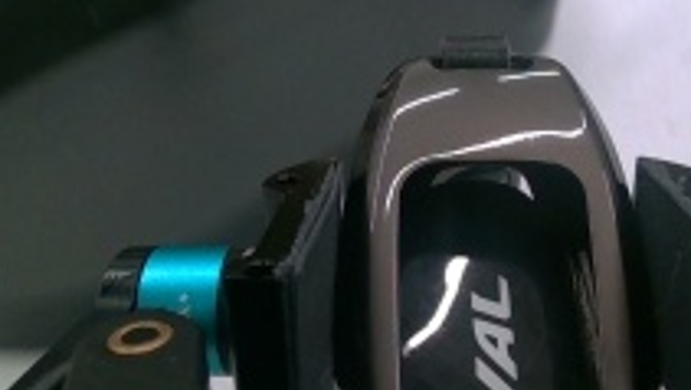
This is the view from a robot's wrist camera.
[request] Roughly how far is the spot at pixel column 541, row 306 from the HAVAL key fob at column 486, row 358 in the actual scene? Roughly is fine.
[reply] 1 centimetre.
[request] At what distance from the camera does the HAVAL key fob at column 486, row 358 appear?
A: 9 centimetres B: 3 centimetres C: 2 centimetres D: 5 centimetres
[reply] A
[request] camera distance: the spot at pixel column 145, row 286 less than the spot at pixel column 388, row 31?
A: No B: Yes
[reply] B
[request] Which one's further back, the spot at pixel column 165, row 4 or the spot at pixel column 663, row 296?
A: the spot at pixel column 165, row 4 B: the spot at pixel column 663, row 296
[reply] A
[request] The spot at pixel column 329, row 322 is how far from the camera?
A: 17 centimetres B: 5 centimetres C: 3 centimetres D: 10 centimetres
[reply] D
